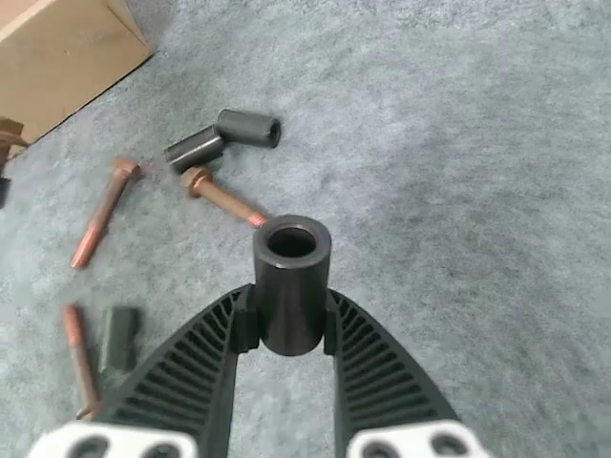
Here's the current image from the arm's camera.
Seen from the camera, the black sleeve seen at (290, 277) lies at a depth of 0.10 m.
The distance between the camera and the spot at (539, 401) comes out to 0.18 m.
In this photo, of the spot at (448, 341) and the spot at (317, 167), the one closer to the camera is the spot at (448, 341).
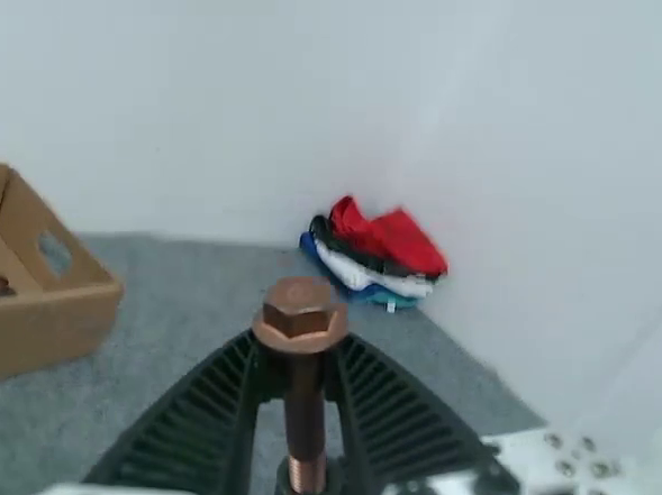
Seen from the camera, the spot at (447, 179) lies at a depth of 0.80 m.
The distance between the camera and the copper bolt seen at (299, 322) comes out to 0.11 m.
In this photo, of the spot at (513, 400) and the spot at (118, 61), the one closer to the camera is the spot at (118, 61).
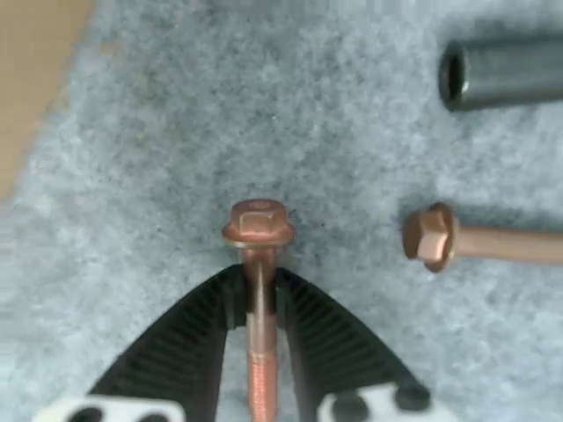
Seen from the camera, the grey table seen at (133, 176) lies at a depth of 0.13 m.
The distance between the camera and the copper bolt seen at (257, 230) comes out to 0.11 m.
